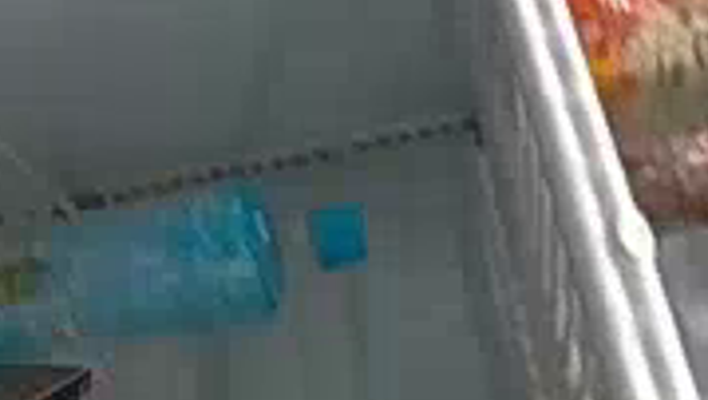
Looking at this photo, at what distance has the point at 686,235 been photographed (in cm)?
54.3

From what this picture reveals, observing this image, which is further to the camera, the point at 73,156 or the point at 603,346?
the point at 73,156

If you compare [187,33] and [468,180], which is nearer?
[187,33]

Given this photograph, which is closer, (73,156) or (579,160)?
(579,160)

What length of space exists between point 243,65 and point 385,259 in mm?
165

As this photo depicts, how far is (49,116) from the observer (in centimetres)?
50.1

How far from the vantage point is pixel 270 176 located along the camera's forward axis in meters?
0.586

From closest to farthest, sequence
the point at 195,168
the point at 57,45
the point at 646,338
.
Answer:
the point at 646,338
the point at 57,45
the point at 195,168

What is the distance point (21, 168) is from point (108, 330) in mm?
178

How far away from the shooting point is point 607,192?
173 millimetres

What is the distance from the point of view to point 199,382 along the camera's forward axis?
0.558 meters

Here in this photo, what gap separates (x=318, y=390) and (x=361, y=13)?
23.5cm

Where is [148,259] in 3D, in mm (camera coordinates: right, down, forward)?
(-90, 25, 386)

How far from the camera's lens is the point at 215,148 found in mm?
555

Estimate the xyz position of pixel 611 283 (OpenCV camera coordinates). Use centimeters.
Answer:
(4.9, 1.6, 16.4)

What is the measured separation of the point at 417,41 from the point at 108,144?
203 millimetres

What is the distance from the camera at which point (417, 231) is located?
0.571 m

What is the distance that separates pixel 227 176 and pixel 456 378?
0.199 meters

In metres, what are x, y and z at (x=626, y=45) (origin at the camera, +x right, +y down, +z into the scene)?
(0.087, -0.049, 0.265)

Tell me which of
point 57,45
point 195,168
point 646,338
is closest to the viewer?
point 646,338

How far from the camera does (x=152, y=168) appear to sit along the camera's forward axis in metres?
0.565

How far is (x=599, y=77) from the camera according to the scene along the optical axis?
26.8cm

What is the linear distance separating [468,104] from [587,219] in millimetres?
380
